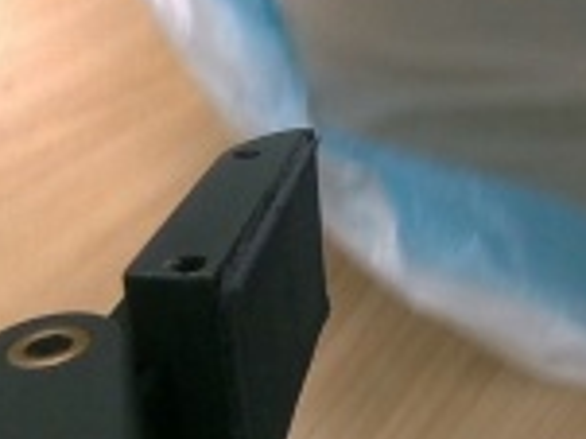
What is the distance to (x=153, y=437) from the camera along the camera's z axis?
0.263ft

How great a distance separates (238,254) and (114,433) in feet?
0.073

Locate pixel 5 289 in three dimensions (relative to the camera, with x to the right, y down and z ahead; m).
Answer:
(-0.082, 0.021, 0.274)

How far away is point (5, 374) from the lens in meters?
0.076

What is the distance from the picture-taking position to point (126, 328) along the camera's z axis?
0.082 m

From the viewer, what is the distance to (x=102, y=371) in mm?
75

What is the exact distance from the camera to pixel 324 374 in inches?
9.74

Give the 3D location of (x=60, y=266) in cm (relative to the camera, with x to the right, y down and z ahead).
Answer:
(-6.8, 1.4, 27.8)

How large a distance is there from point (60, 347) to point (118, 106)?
24.6cm

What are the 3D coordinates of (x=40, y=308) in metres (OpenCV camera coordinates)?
(-0.071, 0.026, 0.269)

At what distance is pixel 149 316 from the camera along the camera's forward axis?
0.081 m

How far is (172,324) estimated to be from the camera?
0.081 m

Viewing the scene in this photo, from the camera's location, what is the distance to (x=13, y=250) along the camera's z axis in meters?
0.283

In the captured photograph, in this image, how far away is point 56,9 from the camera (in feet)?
1.163

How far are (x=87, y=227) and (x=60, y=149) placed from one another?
3.6 cm
